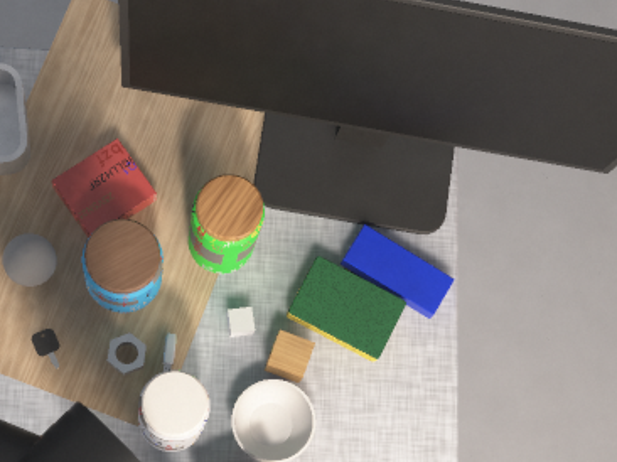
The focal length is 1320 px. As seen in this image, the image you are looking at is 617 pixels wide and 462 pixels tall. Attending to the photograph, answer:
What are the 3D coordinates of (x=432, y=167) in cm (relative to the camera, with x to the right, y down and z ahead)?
(14.0, -7.1, 151.3)

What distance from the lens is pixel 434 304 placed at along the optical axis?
4.784 feet

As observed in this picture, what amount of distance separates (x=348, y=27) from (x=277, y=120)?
328 millimetres

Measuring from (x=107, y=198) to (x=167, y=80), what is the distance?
0.504ft

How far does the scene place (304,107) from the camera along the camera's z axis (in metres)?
1.393

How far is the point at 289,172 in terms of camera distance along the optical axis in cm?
149.0

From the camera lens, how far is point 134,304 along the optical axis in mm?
1396

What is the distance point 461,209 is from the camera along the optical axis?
8.149 feet

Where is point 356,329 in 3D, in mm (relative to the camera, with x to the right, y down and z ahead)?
(52, 107, 1436)

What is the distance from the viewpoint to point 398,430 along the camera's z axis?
144.4 cm

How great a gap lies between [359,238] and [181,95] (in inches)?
9.84

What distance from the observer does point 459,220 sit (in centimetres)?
247.9

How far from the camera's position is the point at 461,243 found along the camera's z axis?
8.096 feet

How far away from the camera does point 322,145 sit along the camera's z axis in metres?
1.503

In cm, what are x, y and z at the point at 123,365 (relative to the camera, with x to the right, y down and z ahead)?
(-19.7, 14.3, 140.4)
